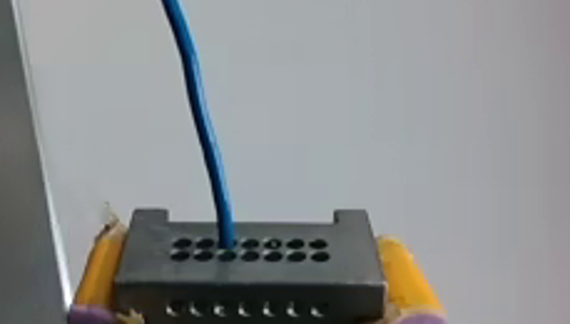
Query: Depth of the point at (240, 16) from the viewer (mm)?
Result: I'd say 406 mm.
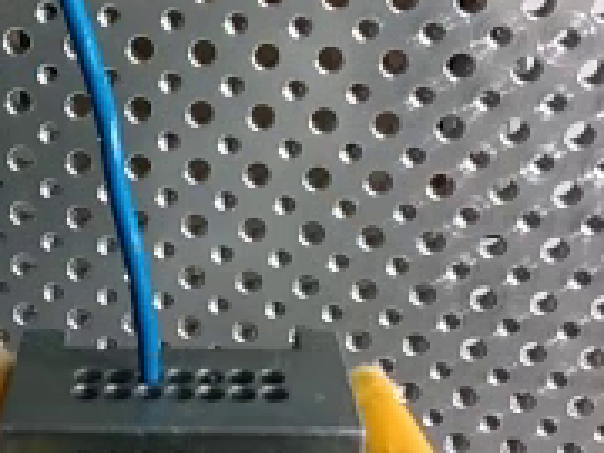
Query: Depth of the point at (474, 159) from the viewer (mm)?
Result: I'd say 344 mm.
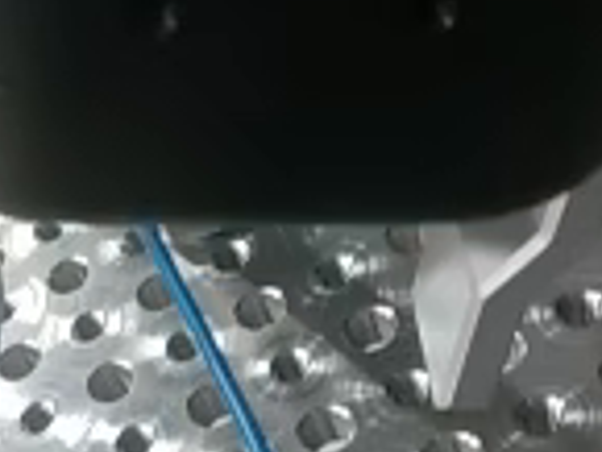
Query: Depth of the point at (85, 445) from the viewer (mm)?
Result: I'd say 205 mm.
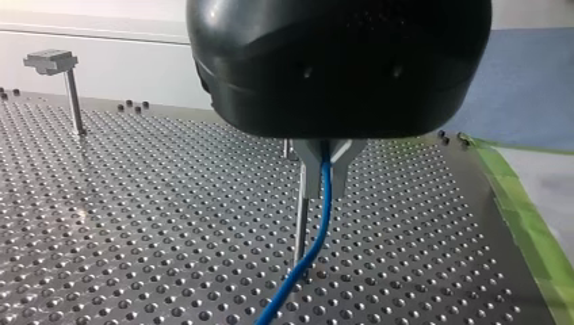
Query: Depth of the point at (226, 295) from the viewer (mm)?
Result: I'd say 314 mm.
